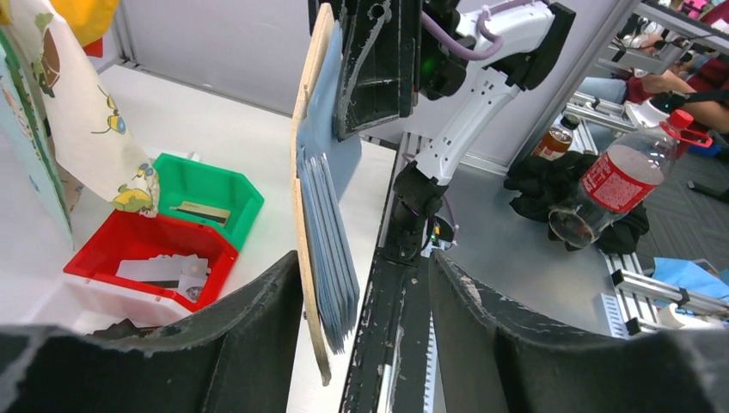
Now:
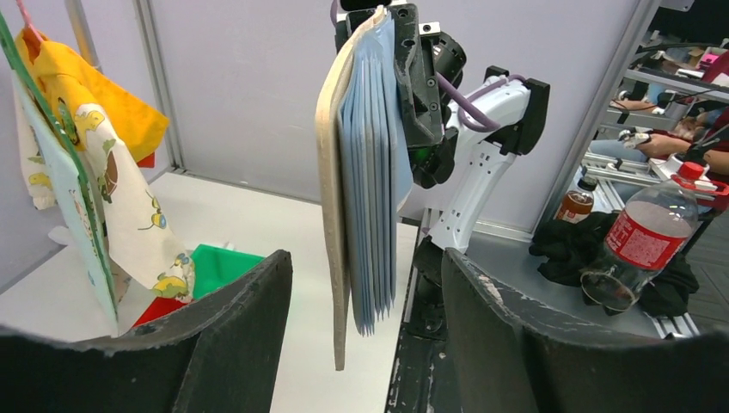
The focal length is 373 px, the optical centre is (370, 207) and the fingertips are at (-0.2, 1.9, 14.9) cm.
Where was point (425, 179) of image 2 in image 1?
[430, 94]
